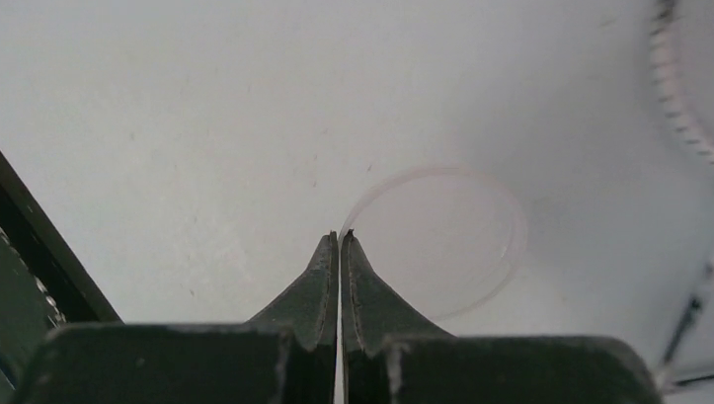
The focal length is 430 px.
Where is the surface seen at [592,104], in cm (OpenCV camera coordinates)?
(15.7, -6.5, 28.6)

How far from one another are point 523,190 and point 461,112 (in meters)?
0.067

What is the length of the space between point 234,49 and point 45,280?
0.217 meters

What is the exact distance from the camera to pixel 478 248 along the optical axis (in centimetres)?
29.2

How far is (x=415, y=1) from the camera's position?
0.286 m

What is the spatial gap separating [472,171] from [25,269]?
0.328m

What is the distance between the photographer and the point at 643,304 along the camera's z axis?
0.292 meters

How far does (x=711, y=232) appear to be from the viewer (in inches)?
11.32

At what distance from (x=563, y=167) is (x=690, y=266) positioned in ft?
0.353

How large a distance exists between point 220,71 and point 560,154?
23.8 cm

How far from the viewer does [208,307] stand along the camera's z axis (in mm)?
300

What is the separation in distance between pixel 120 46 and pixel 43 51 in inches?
2.26

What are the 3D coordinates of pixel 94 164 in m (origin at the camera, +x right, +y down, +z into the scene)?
(-0.188, -0.027, 0.297)

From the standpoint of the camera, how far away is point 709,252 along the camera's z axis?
28.8cm

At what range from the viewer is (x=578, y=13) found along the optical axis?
0.284m

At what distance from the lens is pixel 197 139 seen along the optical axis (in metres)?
0.294

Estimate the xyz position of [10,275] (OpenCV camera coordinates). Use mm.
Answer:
(-253, 54, 301)

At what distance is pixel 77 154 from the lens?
29.7 cm
